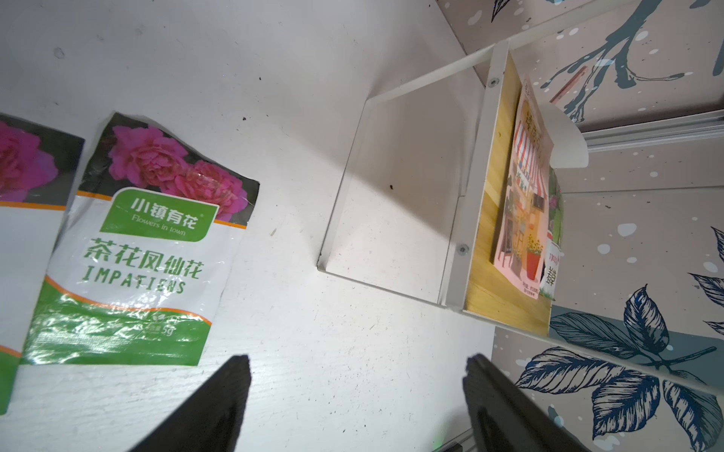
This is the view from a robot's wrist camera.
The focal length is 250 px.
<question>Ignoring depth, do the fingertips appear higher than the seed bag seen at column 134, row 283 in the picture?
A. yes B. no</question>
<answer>B.</answer>
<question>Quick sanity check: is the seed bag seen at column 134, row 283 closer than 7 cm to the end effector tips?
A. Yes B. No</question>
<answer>B.</answer>
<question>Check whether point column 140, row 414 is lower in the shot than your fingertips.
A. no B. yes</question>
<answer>B.</answer>
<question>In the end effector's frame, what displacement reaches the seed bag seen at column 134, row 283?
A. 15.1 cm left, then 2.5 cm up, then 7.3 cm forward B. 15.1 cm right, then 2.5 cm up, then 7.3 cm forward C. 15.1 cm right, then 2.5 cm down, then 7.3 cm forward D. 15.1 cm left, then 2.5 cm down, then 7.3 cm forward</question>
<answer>D.</answer>
